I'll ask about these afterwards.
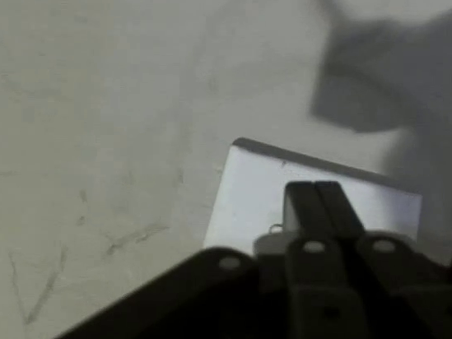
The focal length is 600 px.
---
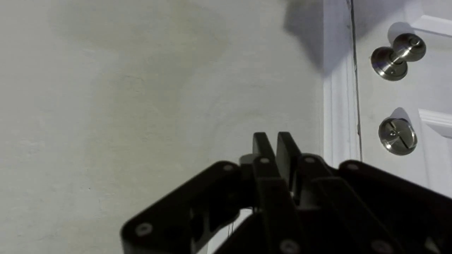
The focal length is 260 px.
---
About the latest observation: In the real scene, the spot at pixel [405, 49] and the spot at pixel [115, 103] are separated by 0.479 metres, point to point.
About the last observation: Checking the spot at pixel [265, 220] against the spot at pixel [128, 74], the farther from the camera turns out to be the spot at pixel [128, 74].
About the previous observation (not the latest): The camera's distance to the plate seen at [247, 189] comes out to 0.242 metres.
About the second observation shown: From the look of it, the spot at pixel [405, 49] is 0.439 metres from the camera.
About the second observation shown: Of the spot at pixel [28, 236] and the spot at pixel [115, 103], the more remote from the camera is the spot at pixel [115, 103].
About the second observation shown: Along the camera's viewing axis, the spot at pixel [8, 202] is 0.318 metres out.
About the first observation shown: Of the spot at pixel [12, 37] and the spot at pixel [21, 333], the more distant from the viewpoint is the spot at pixel [12, 37].
